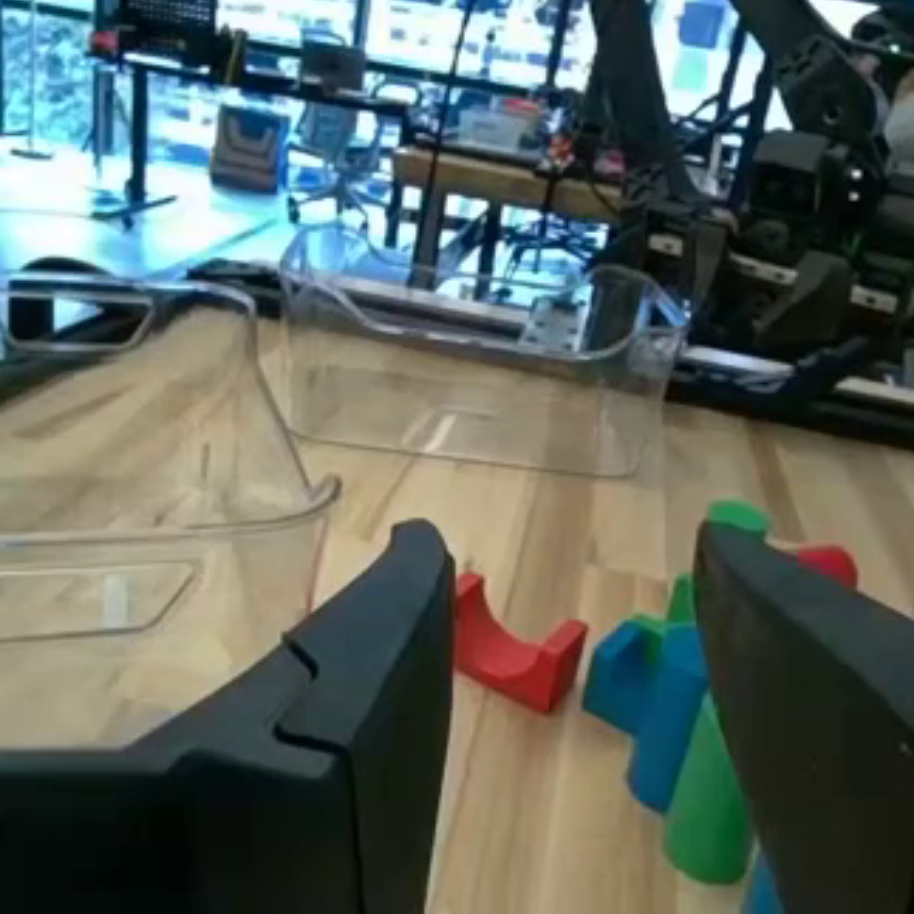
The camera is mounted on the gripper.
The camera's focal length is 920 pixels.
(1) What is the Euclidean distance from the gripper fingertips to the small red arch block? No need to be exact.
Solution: 28 cm
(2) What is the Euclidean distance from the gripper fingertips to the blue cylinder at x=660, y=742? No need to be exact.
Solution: 24 cm
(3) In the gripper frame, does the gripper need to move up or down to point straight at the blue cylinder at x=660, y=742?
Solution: down
